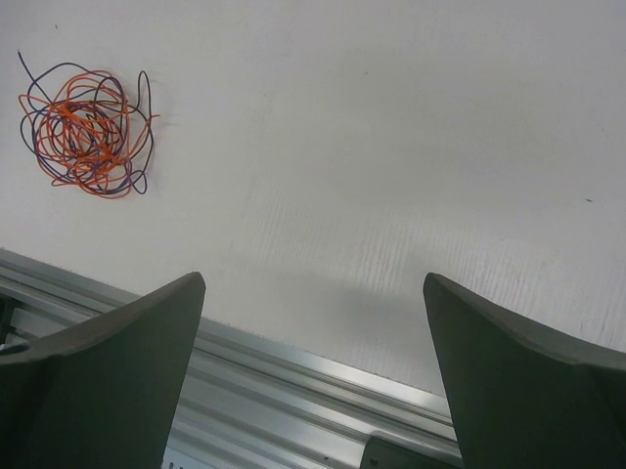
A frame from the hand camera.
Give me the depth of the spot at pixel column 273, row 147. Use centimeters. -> 37.5 cm
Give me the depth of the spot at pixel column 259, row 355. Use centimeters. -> 35.7 cm
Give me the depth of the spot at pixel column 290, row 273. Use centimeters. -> 35.8 cm
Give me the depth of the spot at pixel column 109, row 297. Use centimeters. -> 40.1 cm
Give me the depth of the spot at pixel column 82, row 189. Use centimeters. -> 40.6 cm
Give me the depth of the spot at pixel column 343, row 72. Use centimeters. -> 36.7 cm
